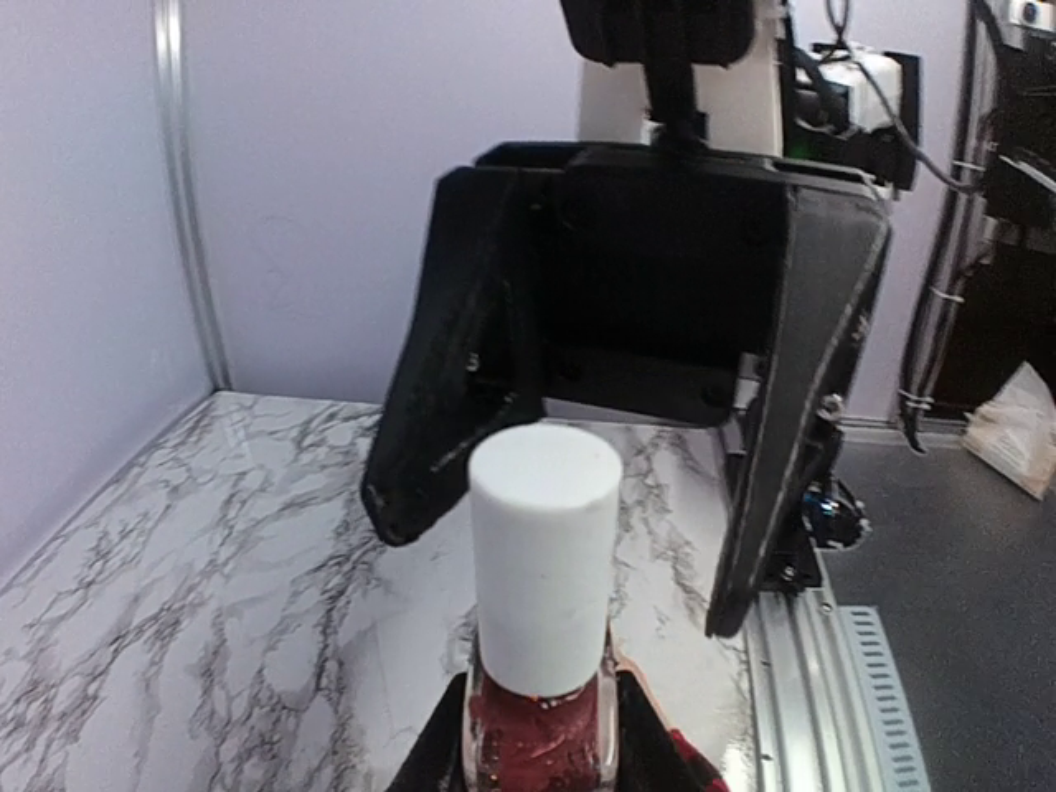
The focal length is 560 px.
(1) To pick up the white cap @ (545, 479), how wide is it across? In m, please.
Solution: About 0.014 m, judging by the image.
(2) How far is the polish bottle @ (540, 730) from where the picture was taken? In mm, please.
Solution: Approximately 64 mm.
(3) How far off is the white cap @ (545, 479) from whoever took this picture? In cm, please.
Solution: The camera is 5.3 cm from the white cap @ (545, 479).
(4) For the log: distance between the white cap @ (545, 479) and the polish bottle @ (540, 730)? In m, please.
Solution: Estimated: 0.037 m.
